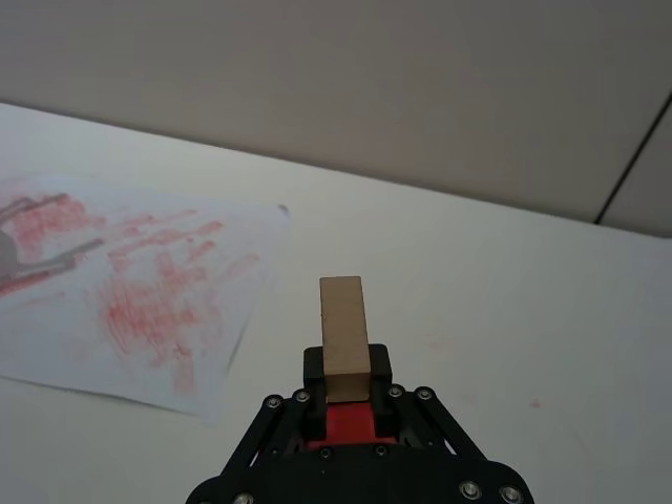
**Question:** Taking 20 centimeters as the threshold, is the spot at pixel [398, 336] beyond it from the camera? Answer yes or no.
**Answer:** Yes.

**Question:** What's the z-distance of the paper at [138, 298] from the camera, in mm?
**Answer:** 310

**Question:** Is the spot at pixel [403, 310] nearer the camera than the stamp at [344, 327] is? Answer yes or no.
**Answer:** No.

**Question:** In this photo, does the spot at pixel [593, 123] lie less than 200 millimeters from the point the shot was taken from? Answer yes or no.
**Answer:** No.

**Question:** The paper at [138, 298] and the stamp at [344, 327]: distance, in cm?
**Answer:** 21.4

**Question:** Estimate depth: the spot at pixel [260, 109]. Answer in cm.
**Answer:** 40.6

